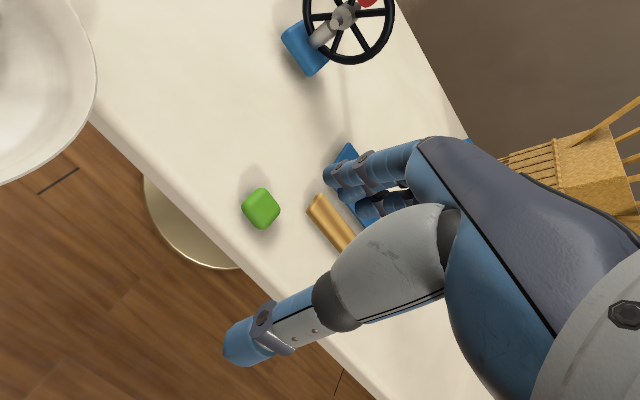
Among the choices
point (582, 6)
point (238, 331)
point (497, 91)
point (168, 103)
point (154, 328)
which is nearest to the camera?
point (238, 331)

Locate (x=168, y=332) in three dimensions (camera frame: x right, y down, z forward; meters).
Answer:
(-0.498, 0.435, 1.050)

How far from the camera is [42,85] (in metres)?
0.309

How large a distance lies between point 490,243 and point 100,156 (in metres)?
1.231

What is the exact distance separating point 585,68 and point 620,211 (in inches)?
53.95

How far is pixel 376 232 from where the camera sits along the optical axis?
0.278 ft

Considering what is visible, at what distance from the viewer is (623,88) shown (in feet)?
5.784

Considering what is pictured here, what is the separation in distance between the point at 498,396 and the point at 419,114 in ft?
3.329

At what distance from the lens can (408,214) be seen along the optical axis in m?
0.082

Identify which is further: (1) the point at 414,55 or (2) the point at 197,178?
(1) the point at 414,55

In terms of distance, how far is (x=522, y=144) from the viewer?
2181mm

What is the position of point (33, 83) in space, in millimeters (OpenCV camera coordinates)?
(-274, -112, 306)

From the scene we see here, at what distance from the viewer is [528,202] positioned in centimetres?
6.6

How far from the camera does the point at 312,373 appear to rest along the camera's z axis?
1.413 m

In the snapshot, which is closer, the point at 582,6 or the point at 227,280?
the point at 227,280

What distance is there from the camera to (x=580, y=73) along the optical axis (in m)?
1.798

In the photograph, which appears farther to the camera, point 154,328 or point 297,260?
point 154,328

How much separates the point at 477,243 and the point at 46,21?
42.3 cm

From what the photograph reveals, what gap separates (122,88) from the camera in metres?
0.381

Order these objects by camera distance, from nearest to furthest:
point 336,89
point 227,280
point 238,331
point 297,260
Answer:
1. point 238,331
2. point 297,260
3. point 336,89
4. point 227,280

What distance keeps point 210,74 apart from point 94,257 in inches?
31.14

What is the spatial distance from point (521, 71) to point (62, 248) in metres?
2.359

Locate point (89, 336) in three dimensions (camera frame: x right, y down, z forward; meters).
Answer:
(-0.653, 0.387, 0.906)
